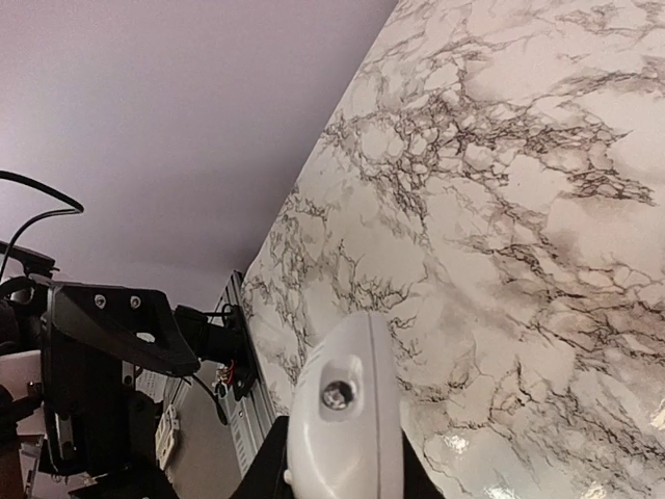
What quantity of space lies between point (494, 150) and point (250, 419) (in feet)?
1.512

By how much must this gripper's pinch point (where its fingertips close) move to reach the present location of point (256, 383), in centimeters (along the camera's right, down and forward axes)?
(-10.3, 15.0, 40.4)

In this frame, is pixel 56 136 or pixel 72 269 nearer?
pixel 56 136

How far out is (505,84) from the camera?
0.944 feet

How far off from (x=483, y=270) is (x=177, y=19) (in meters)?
0.643

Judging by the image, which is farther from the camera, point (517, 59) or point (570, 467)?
point (517, 59)

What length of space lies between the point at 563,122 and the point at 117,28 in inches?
27.08

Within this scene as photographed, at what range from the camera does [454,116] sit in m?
0.338

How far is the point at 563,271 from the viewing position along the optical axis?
195 millimetres

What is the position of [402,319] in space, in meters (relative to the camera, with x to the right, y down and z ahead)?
(0.069, 0.064, 0.307)

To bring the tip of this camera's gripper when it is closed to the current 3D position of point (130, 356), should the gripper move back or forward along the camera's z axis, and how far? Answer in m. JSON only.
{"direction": "forward", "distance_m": 0.033}

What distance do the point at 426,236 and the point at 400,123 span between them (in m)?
0.177

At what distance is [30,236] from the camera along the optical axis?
57.1 cm

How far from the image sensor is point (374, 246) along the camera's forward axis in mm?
378

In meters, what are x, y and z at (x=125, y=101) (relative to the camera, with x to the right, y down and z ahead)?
(-0.365, -0.267, 0.551)

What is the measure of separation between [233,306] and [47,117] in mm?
520

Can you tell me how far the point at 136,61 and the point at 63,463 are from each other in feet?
2.070

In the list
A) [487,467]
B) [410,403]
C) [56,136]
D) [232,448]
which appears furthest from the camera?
[56,136]

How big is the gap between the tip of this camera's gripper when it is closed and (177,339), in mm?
91

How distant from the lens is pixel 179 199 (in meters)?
0.661

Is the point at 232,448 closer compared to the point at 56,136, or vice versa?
the point at 232,448

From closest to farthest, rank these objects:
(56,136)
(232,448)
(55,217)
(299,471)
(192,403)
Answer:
1. (299,471)
2. (232,448)
3. (56,136)
4. (55,217)
5. (192,403)

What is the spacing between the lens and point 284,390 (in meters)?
0.425

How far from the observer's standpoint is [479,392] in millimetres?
217

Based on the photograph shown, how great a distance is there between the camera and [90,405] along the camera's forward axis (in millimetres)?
160

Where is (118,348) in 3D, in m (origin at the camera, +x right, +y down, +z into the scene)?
(-0.085, 0.042, 0.128)

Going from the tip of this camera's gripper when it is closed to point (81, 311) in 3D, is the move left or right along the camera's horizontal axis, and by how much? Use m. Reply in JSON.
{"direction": "left", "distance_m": 0.110}
